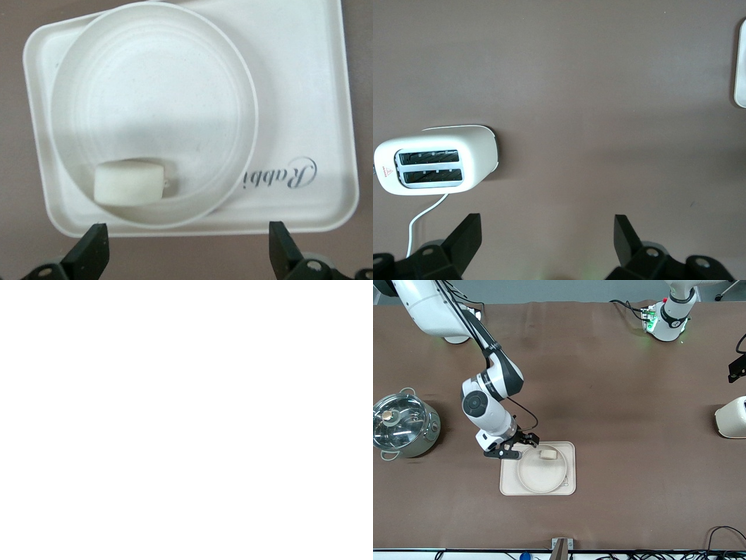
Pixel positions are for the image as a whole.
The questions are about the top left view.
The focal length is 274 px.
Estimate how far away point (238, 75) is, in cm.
24.4
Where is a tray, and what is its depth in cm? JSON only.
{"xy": [311, 63], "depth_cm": 23.1}
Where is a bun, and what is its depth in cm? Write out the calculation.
Location: (128, 182)
Opposite edges: (94, 183), (165, 183)
Size in the image = 165 - 94 = 71 px
Physical size ≈ 6.6 cm
Distance = focal length × physical size / size in the image = 274 × 6.6 / 71 = 25.5 cm
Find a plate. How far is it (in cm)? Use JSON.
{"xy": [153, 99], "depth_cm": 26.3}
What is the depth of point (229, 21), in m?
0.242
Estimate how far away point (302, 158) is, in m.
0.238
